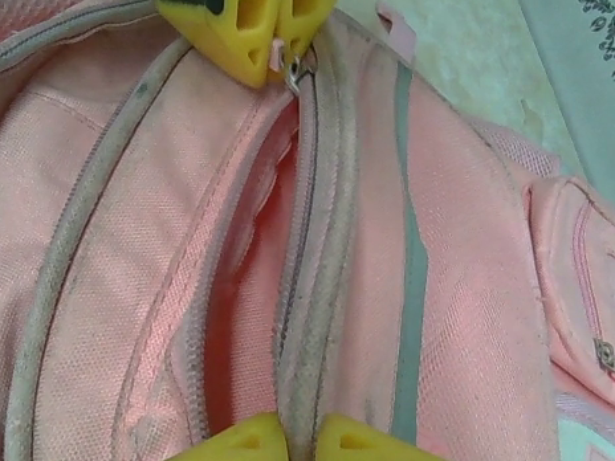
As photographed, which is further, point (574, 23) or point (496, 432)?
point (574, 23)

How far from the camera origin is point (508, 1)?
0.54 meters

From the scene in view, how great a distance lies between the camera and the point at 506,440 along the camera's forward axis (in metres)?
0.17

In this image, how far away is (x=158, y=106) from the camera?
0.15 m

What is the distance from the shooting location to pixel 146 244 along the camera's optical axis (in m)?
0.13

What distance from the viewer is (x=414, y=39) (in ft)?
1.31

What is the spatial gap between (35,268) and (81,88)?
6.4 cm

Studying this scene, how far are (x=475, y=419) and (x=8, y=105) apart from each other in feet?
0.57

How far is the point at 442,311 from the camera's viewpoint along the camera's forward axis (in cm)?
18.0

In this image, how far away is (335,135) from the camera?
5.16 inches

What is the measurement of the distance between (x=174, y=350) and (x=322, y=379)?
0.04 metres

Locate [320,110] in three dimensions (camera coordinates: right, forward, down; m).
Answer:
(0.003, 0.139, -0.031)

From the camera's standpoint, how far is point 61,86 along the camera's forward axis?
161 millimetres

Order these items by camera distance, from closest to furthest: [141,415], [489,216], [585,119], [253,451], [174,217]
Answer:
[253,451] → [141,415] → [174,217] → [489,216] → [585,119]

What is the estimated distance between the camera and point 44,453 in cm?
10.6

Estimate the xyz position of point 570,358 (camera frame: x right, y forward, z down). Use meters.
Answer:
(0.115, 0.228, 0.056)

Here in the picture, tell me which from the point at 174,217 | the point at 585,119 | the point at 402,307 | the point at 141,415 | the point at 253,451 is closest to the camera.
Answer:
the point at 253,451

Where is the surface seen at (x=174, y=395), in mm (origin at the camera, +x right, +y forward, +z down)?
(-29, 111, 36)

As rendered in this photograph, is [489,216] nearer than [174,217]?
No

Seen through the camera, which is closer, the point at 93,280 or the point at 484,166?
the point at 93,280

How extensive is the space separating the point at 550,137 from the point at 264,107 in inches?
14.77

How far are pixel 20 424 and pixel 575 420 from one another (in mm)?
195

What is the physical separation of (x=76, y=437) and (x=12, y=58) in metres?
0.11
